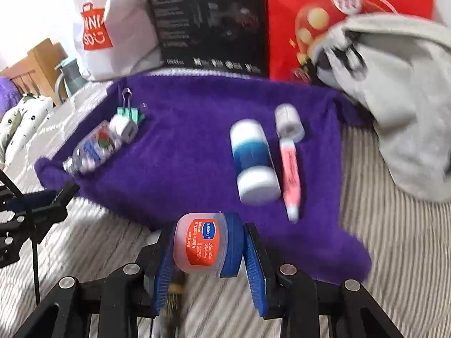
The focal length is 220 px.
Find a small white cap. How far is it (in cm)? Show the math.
Position in the image: (257, 182)
Edge pixels: (238, 190), (278, 180)
Size in the image = sqrt((278 - 238)**2 + (190 - 180)**2) = 41 px
Actual size ~ 3.4 cm
Depth = focal length * actual size / size in the image = 220 * 3.4 / 41 = 18.2 cm
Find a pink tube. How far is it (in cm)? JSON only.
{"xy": [291, 181], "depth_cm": 19.0}
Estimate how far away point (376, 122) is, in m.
0.19
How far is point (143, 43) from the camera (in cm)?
35.2
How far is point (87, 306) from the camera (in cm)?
6.1
